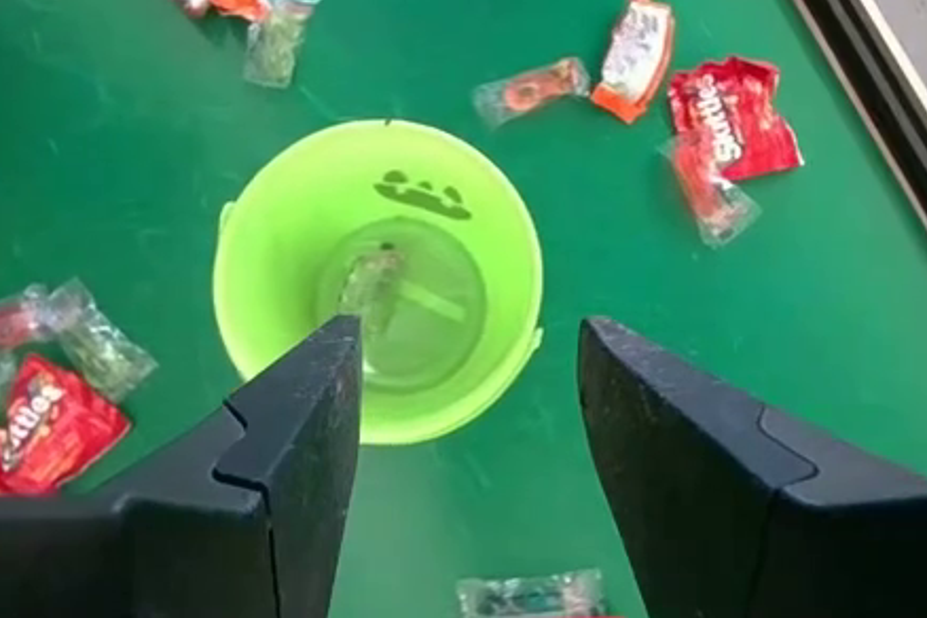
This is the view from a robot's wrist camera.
If the gripper moves 0.2 m in the direction it points, is it still short of the green cup, or not? Yes
Robot self-check: advance 0.82 m in gripper direction; still short of the red packet at (724, 92)? No
left/right distance from the fingertips to the green cup 0.036 m left
